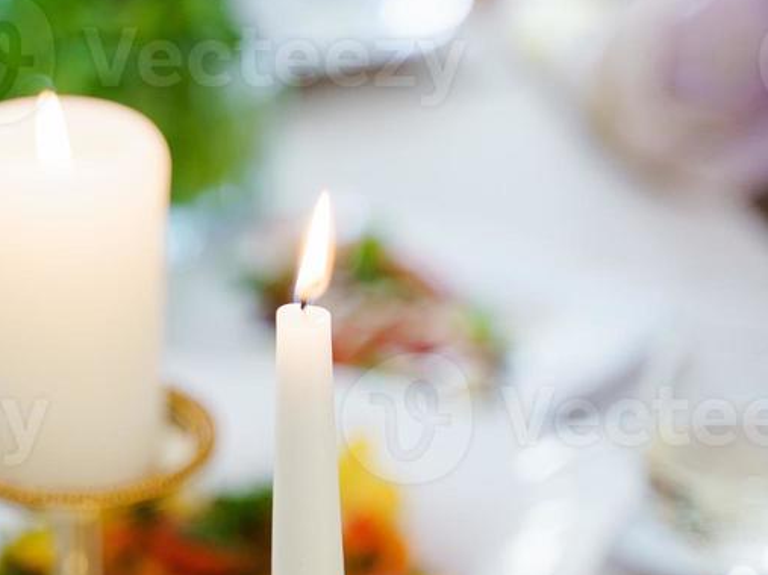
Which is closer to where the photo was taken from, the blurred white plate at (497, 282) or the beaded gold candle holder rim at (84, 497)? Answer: It's the beaded gold candle holder rim.
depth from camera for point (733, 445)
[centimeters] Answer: About 135.0 centimeters from the camera.
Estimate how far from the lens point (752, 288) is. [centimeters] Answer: Looks like 170.0 centimeters.
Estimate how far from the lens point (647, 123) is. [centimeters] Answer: That's 181.1 centimeters.
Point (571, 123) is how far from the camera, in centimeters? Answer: About 192.5 centimeters from the camera.
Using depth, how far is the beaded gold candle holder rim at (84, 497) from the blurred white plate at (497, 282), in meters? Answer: 0.615 meters
